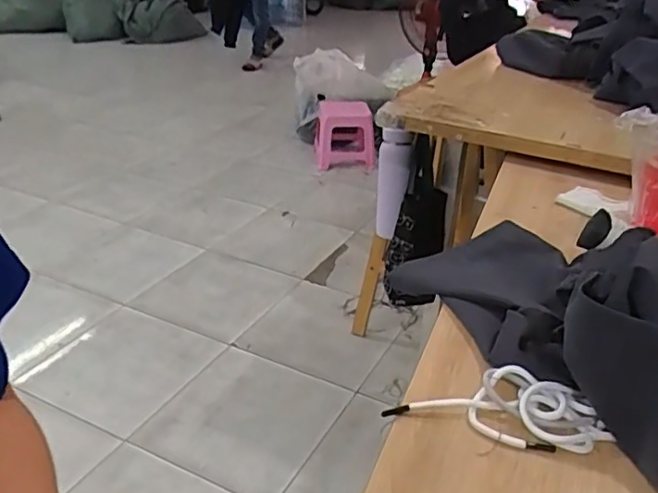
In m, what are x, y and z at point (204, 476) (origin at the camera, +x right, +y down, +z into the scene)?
(-0.274, 0.511, 1.369)

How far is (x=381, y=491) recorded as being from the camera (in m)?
0.440

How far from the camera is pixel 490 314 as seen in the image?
598 millimetres

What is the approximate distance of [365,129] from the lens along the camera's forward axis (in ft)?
9.439

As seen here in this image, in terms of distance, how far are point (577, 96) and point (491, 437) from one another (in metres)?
0.966

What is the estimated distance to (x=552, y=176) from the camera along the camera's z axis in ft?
3.178

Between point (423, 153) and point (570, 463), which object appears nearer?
point (570, 463)

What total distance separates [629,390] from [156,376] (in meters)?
1.441

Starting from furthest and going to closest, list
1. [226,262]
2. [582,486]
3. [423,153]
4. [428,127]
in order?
[226,262], [423,153], [428,127], [582,486]

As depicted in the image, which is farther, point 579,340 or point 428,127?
point 428,127

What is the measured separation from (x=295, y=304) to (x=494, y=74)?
3.114 ft

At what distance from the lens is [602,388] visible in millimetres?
479

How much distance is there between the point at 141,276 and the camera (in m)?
2.109

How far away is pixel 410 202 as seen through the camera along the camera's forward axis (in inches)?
51.52

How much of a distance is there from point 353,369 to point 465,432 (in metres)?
1.208

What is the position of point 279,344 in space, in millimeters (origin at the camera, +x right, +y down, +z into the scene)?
(-141, 284, 1769)

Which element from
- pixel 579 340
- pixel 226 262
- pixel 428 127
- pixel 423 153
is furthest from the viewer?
pixel 226 262

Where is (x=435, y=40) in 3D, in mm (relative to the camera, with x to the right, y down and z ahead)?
(483, -937, 2734)

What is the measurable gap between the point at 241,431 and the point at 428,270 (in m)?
0.996

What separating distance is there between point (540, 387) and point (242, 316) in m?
1.464

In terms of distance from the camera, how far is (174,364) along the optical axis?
5.662 feet

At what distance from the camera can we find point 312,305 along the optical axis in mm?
1964

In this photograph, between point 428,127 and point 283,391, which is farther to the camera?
point 283,391
